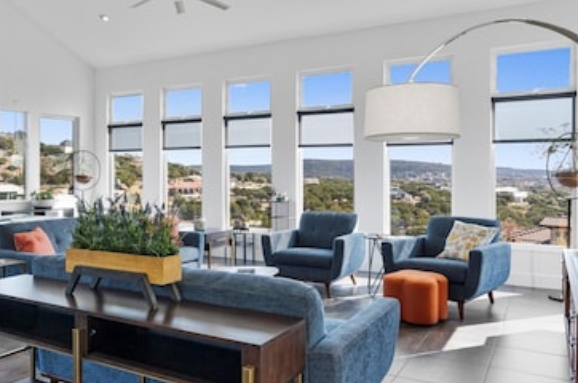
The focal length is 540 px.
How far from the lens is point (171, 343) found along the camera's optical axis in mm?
2370

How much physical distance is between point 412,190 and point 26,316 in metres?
5.48

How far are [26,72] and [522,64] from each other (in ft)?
23.5

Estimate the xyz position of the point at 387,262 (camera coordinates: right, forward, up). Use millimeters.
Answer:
(980, 5624, -719)

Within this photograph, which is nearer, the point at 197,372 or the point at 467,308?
the point at 197,372

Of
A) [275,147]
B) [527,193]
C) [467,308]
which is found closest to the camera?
[467,308]

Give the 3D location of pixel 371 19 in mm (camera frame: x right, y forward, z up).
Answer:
(1045, 7110, 2220)

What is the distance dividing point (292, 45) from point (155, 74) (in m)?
2.58

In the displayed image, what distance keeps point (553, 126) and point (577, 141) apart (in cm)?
37

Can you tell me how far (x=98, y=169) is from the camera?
372 inches

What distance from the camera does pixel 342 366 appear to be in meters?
2.23

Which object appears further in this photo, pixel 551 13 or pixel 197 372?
pixel 551 13

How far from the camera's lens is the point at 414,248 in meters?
6.03

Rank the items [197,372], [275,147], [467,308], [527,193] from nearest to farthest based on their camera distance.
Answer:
[197,372]
[467,308]
[527,193]
[275,147]

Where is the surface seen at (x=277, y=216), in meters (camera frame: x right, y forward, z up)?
(-0.19, 7.89, -0.36)

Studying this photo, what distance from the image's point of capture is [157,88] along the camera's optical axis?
9.00 m

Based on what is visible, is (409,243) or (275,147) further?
(275,147)

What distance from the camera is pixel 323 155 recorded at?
307 inches

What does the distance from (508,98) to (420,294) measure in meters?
3.05

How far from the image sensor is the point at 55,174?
8981 mm

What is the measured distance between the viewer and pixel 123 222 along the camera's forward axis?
7.99ft

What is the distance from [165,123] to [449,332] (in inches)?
237

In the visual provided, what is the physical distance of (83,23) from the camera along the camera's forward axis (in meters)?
8.14
